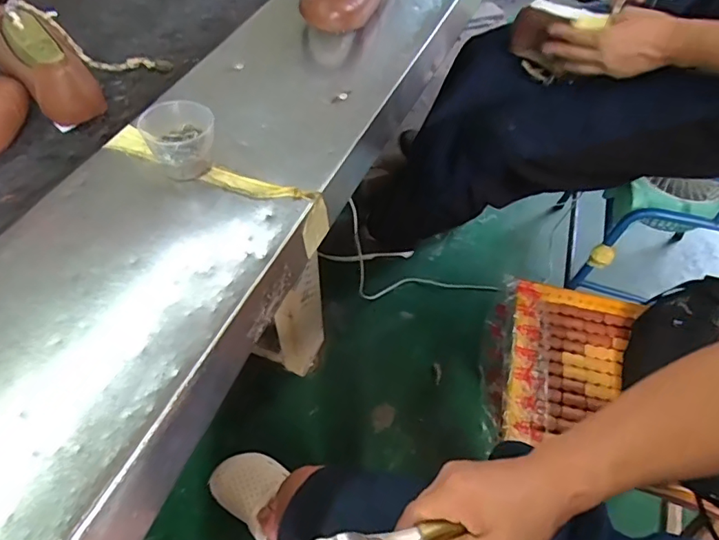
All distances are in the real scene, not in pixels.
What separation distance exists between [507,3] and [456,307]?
53.76 inches

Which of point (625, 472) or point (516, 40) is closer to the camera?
point (625, 472)

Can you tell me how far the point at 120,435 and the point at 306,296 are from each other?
55.7cm

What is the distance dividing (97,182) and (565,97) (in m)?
0.68

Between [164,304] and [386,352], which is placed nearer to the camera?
[164,304]

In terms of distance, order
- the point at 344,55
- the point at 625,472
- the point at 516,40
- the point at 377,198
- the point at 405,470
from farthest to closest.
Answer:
1. the point at 377,198
2. the point at 405,470
3. the point at 516,40
4. the point at 344,55
5. the point at 625,472

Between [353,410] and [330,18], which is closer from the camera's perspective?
[330,18]

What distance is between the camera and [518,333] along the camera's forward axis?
2.166 ft

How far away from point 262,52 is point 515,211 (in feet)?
2.72

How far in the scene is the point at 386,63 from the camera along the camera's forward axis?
0.63 meters

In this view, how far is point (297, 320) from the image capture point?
35.09 inches

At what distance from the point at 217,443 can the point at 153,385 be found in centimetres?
70.6

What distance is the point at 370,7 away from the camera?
2.027 feet

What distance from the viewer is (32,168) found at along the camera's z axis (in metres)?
0.54

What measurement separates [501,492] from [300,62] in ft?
1.67

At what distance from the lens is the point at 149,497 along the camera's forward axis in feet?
1.14

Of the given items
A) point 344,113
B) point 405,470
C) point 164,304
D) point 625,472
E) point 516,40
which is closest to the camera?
point 625,472

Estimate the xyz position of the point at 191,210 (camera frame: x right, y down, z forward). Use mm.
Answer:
(-148, -53, 461)

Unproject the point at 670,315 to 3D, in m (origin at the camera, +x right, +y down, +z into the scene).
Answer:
(0.375, 0.055, 0.629)

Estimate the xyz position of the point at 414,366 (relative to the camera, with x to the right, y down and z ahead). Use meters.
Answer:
(0.118, 0.204, 1.106)

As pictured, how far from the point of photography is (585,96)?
0.78 meters

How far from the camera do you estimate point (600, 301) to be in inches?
26.91

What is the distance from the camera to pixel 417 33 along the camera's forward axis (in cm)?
66.2
